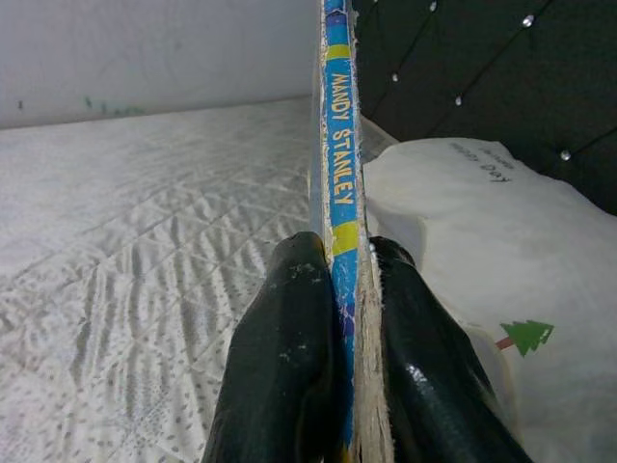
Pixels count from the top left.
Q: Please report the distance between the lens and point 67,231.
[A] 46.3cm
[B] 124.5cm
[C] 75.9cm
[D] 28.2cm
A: C
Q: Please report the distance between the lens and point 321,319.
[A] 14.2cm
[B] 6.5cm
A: B
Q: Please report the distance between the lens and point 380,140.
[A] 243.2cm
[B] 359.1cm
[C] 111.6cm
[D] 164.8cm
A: C
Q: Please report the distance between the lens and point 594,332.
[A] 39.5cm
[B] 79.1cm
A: A
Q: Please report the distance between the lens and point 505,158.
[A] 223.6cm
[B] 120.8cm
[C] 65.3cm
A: C
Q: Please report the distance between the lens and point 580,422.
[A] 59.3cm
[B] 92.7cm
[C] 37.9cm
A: C
